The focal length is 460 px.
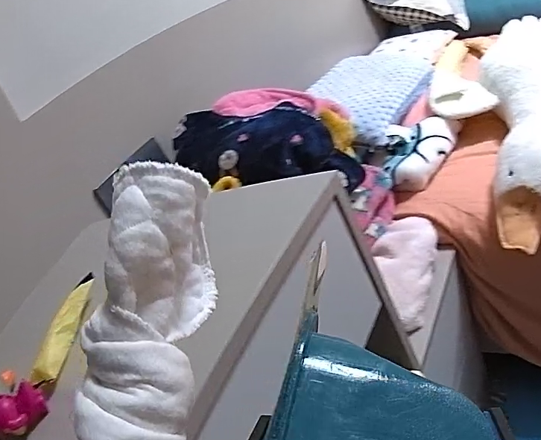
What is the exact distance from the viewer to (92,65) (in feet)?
2.533

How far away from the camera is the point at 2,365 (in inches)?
19.75

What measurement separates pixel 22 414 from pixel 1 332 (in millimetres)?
318

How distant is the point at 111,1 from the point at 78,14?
0.274ft

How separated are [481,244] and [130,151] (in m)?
0.659

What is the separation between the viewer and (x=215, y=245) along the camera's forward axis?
1.437 feet

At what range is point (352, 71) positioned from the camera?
3.714ft

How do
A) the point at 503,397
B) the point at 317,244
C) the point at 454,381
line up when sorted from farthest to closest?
the point at 503,397
the point at 454,381
the point at 317,244

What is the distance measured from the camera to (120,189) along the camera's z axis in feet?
0.576

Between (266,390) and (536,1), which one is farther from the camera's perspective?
(536,1)

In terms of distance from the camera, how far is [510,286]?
72.1cm

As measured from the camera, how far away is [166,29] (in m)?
0.915

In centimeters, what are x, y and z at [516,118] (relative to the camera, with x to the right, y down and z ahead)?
(46.9, -22.1, 79.9)

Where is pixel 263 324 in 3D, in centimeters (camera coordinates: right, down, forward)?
(-0.6, 7.9, 34.4)

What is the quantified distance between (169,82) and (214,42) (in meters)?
0.189

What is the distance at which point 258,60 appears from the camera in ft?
3.775

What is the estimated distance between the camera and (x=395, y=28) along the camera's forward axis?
181.3 cm

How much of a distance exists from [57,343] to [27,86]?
0.474 metres

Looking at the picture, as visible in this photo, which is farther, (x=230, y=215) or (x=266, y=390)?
(x=230, y=215)

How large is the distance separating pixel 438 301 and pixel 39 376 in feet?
1.876

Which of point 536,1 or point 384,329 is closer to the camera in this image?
point 384,329

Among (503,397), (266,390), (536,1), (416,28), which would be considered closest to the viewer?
(266,390)

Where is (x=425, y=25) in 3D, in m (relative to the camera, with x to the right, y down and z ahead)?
(0.573, -0.813, 1.671)
